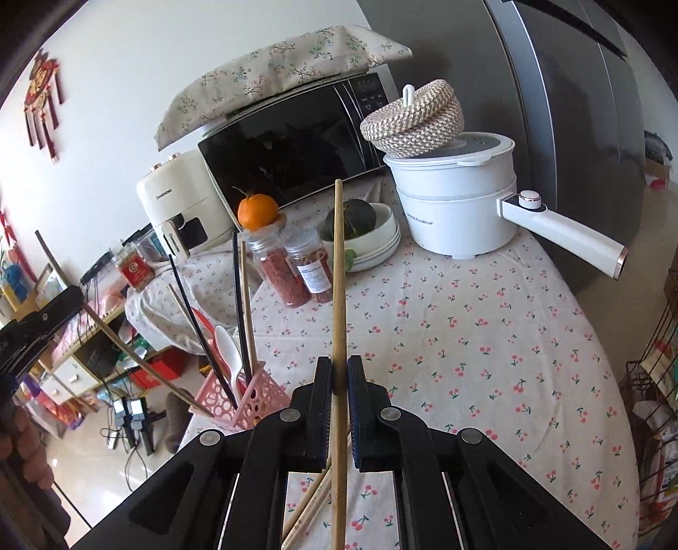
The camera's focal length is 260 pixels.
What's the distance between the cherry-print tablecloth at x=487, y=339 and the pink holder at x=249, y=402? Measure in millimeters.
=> 282 mm
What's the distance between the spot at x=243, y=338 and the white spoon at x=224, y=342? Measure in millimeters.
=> 34 mm
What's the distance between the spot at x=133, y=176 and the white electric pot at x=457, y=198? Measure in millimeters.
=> 1055 mm
